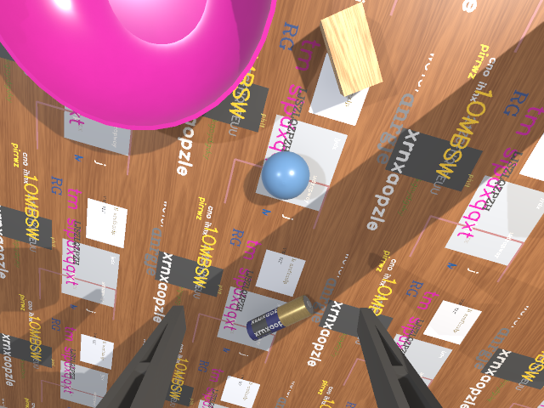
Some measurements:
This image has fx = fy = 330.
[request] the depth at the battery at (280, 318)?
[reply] 33.0 centimetres
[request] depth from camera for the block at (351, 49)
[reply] 22.3 centimetres
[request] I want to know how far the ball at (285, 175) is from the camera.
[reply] 25.2 centimetres
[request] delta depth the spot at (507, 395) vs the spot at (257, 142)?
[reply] 7.9 centimetres
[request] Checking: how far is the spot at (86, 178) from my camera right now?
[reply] 31.4 centimetres
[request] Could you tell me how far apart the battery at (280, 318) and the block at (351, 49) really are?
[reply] 24.7 centimetres
